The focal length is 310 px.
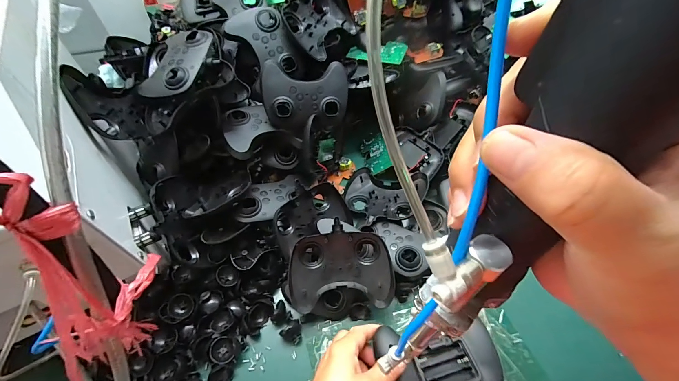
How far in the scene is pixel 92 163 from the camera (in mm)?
309

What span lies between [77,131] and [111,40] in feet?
1.120

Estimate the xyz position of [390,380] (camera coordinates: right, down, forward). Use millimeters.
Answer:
(46, 172, 275)

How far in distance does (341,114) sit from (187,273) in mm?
296

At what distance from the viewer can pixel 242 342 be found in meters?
0.358

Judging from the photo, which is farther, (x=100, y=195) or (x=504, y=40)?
(x=100, y=195)

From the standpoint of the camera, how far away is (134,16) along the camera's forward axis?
73.7 centimetres

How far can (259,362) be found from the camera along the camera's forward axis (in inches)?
13.76

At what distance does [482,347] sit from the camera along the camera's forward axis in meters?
0.311

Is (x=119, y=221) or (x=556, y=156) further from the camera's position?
(x=119, y=221)

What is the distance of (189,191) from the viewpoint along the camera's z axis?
0.409m

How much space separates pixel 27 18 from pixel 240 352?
1.394 ft

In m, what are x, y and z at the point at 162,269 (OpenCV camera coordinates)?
(-0.215, 0.096, 0.369)

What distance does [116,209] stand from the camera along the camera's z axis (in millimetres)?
315

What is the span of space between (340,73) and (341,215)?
204mm

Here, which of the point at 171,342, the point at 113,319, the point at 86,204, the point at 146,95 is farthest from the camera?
the point at 146,95

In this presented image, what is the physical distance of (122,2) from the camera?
708 millimetres

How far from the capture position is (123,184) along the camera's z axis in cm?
36.7

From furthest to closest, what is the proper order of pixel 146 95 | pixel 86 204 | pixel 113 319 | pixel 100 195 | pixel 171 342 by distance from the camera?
pixel 146 95, pixel 171 342, pixel 100 195, pixel 86 204, pixel 113 319

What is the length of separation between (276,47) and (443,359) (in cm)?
44.7

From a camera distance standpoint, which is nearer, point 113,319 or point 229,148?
point 113,319

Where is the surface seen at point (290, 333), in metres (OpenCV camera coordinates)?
(-0.058, 0.170, 0.363)

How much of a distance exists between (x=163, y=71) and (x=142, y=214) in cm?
18.3
